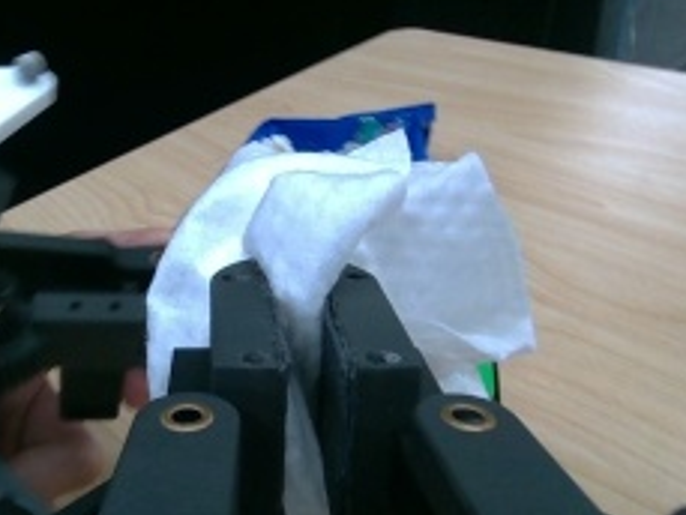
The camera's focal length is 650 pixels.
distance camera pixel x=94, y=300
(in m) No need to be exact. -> Approx. 0.16 m
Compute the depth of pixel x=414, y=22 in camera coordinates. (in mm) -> Approx. 1121 mm
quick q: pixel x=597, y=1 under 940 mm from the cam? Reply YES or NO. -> NO
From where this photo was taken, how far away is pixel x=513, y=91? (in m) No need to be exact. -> Approx. 0.51 m
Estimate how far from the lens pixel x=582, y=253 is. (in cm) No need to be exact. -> Approx. 35 cm
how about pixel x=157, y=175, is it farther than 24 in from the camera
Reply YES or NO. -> NO
